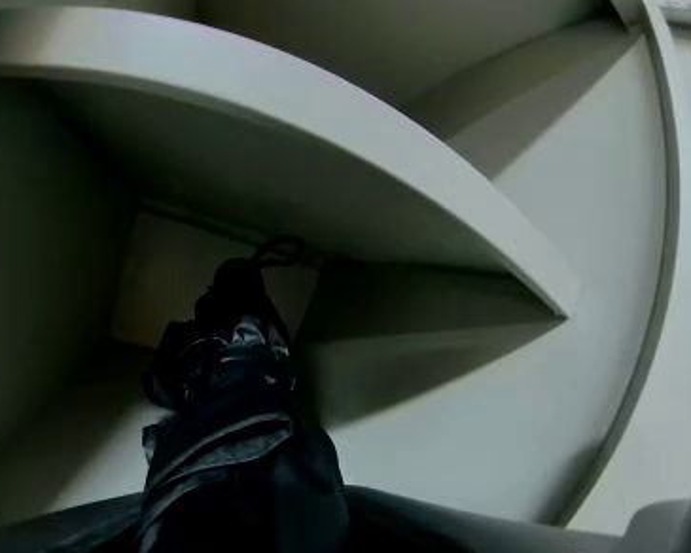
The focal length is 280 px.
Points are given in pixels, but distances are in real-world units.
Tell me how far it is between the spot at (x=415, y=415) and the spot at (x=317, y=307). Roughly 25.5 cm
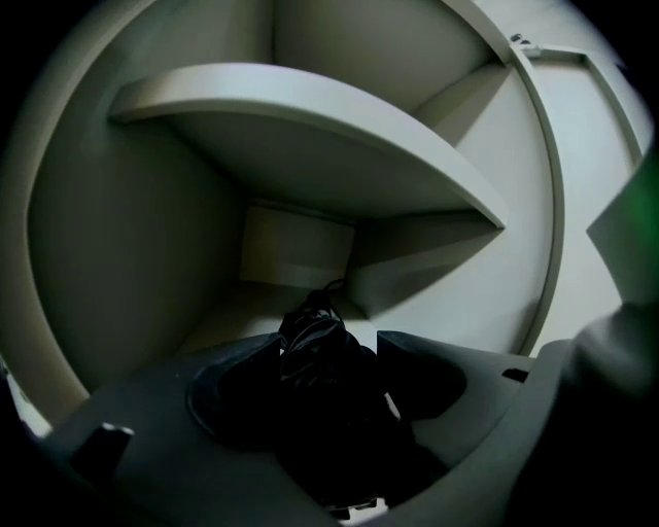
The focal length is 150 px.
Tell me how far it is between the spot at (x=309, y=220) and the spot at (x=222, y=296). Roughly 27.5 cm
